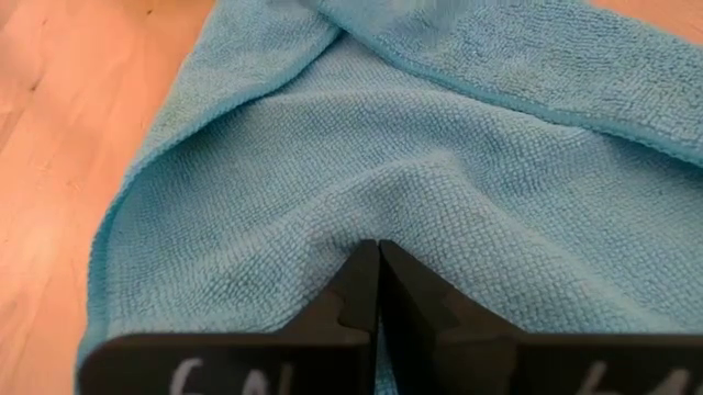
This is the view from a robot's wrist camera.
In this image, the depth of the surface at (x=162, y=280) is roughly 11 centimetres.
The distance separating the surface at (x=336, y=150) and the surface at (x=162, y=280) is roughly 7 centimetres.
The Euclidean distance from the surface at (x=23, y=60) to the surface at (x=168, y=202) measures 14 centimetres.
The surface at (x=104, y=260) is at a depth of 11 centimetres.
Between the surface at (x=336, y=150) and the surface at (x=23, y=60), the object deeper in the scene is the surface at (x=23, y=60).
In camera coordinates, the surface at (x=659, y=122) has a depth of 11 centimetres.
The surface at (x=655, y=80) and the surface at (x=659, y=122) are 2 centimetres apart.
